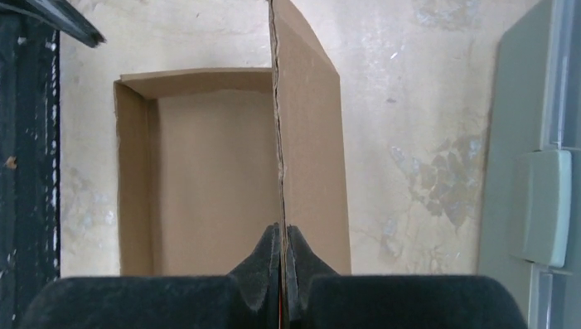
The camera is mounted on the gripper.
The straight-line distance between the surface at 352,92 and the surface at 57,133 is 13 inches.
Comparing the surface at 573,75 and the surface at 234,133, the more distant object is the surface at 234,133.
The depth of the surface at 194,93 is 15 inches.
As far as I can tell, the surface at 358,167 is 16 inches from the camera.
Measured from the camera, the surface at 352,92 is 16 inches away.
The distance between the lens and the surface at 57,133 is 15 inches.
As the crow flies, the surface at 494,266 to the surface at 234,133 is 12 inches.
